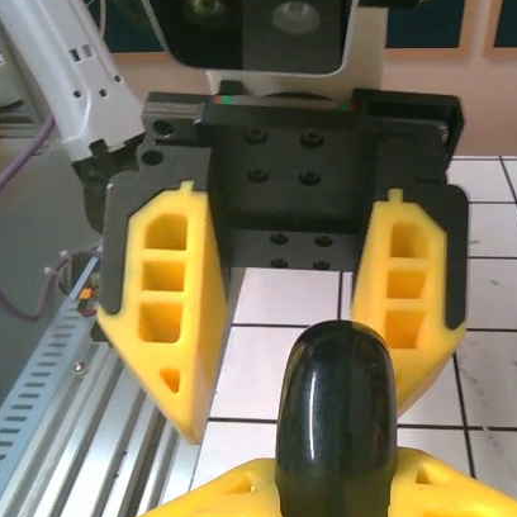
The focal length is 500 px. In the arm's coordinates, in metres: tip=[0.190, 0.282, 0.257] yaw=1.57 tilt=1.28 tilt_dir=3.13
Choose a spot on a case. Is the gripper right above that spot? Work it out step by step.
Case: at (336, 450)
Going straight down, the gripper lands at: (332, 487)
Error right in the image ≈ 0.000 m
Error up in the image ≈ -0.005 m (measured in the arm's xy plane; from this camera angle, the point appears above the landing spot)
Image right, in the arm's axes = (cos(yaw), sin(yaw)) = (cos(1.57), sin(1.57)) = (0.001, 1.000)
Image up, in the arm's axes = (-sin(yaw), cos(yaw)) = (-1.000, 0.001)
Move = error right × image right + error up × image up = 0.000 × (0.001, 1.000) + (-0.005) × (-1.000, 0.001) = (0.005, 0.000) m
Target = tip + move = (0.190, 0.282) + (0.005, 0.000) = (0.195, 0.282) m
Length of the move = √(0.005² + 0.000²) = 0.005 m
Lined up (within 0.02 m)? 0.005 < 0.02, so yes
